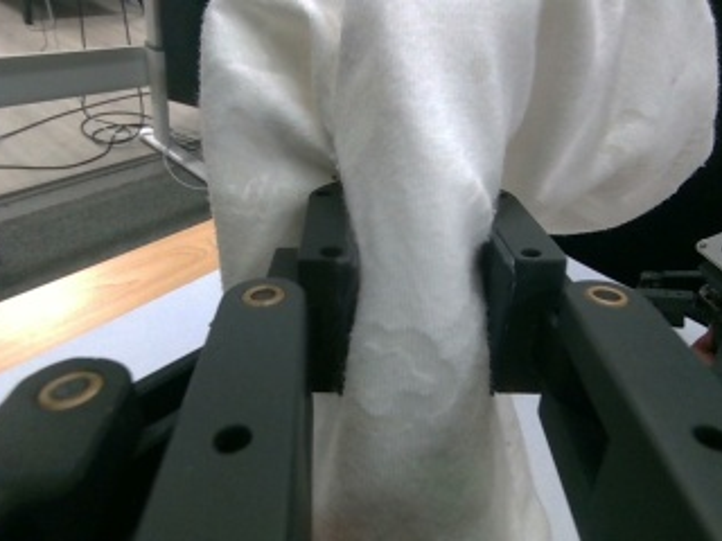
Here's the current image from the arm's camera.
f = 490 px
- Find the difference in distance from the camera, pixel (x=391, y=294) versus pixel (x=244, y=361). (in inches) Roughly is fine.
- 1 inch
- Estimate, in the real 3D scene, the distance from the cloth near (x=427, y=170) to pixel (x=244, y=361).
[a] 2 inches [b] 3 inches [c] 7 inches [d] 1 inch
- a
- depth of the cloth near (x=427, y=170)
[a] 5 inches [b] 3 inches
- b
- I need to know: is pixel (x=111, y=156) over 30 inches from the camera?
[a] Yes [b] No
- a
- Where along the depth axis is pixel (x=305, y=264), counting from the camera in inches? Roughly is fine.
- 3 inches
- What's the distance from my viewpoint to pixel (x=495, y=321)?
[a] 2 inches [b] 3 inches [c] 1 inch
- b
- If I'm looking through this camera, how far away is pixel (x=393, y=260)?
[a] 1 inch [b] 2 inches [c] 3 inches
- c
